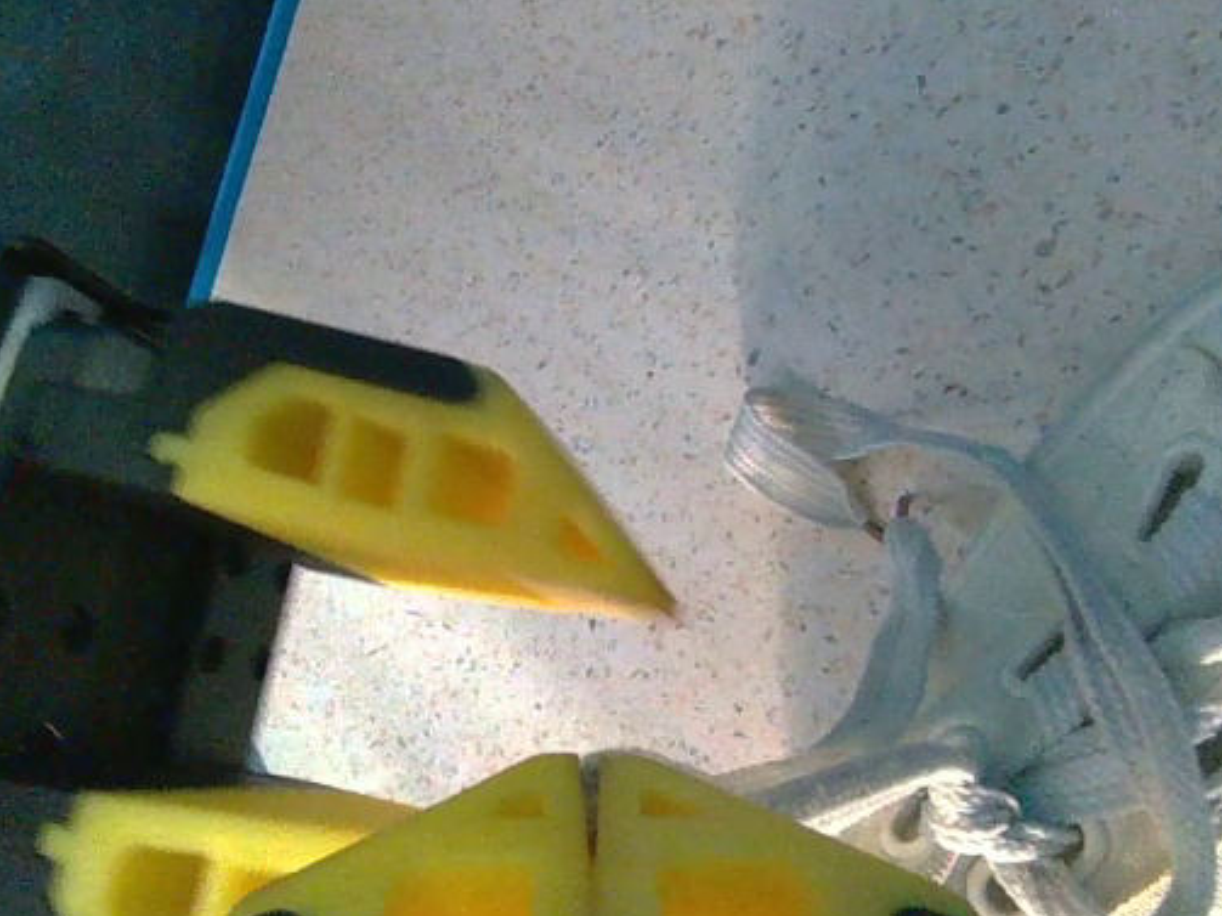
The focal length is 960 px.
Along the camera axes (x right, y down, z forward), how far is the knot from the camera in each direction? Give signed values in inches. (2.3, 2.2, 5.6)
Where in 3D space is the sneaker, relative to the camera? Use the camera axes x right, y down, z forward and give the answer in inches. (3.1, 1.7, 5.7)
